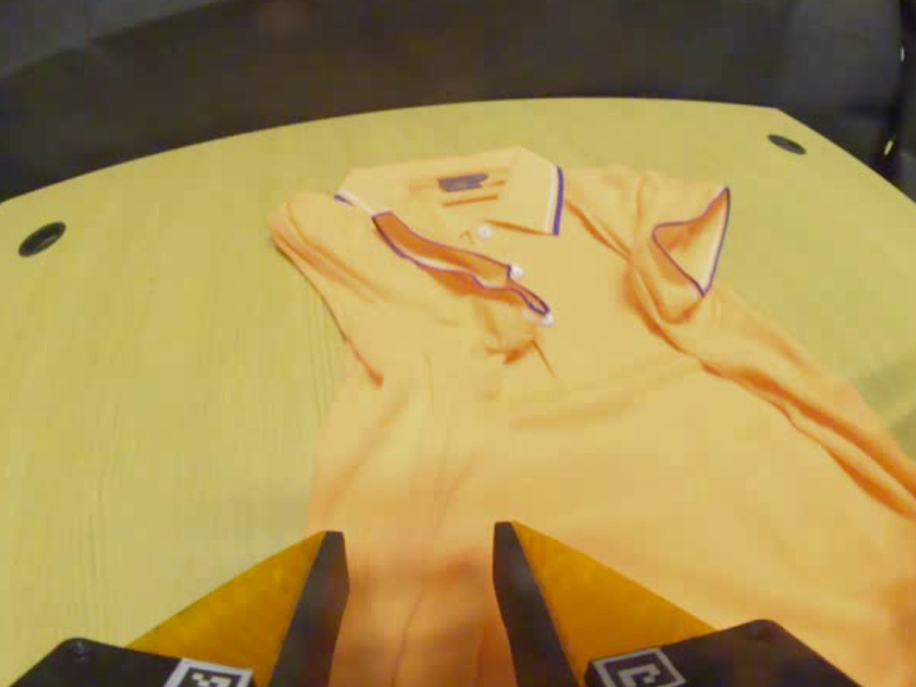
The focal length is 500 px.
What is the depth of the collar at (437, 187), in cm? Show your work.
Physical span ≈ 18.5 cm
Edge pixels: (342, 184), (564, 191)
Apparent span = √((564 - 342)² + (191 - 184)²) = 222 px
Depth = focal length · physical span / apparent span = 500 · 18.5 / 222 = 41.7 cm
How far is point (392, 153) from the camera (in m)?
0.472
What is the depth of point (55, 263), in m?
0.383
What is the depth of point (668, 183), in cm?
34.2
